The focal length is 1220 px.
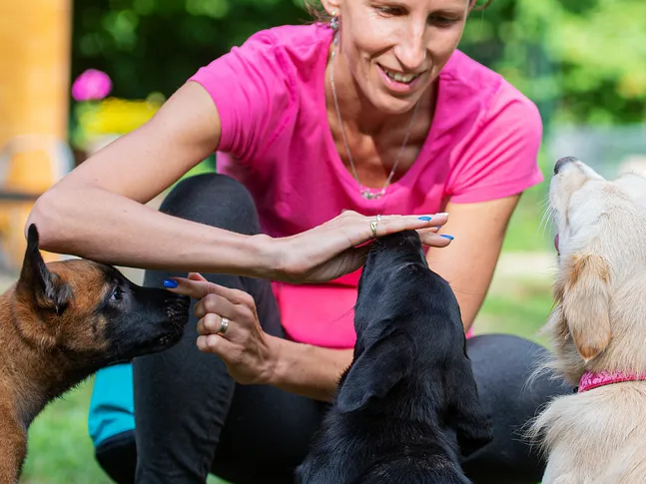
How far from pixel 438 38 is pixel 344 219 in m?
0.56

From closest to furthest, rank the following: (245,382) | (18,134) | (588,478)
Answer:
(588,478) → (245,382) → (18,134)

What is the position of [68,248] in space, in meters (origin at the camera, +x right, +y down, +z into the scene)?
(-0.61, 0.02, 2.97)

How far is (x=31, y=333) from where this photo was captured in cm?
323

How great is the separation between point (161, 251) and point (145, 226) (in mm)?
71

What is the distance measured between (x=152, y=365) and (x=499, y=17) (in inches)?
651

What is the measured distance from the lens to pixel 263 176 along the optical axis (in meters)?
3.45

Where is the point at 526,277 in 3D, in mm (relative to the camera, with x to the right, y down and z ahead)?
(2276, 401, 13536)

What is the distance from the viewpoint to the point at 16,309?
325 cm

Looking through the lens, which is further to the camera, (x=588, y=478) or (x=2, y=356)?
(x=2, y=356)

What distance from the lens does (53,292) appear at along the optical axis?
10.5ft

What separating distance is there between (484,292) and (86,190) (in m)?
1.13

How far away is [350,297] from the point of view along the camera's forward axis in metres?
3.40

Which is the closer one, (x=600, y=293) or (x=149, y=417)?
(x=600, y=293)

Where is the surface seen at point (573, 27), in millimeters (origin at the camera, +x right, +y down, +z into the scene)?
(4172, -3574, 20234)

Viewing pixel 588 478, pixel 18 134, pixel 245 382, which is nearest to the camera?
pixel 588 478

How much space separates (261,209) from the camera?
354 cm

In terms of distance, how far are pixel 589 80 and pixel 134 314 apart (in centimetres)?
1969

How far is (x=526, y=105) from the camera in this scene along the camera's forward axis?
11.2 ft

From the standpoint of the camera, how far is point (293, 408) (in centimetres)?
335

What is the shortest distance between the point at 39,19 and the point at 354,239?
8.83 meters

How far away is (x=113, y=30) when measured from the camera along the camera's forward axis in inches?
697

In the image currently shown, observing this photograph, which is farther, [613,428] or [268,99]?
[268,99]
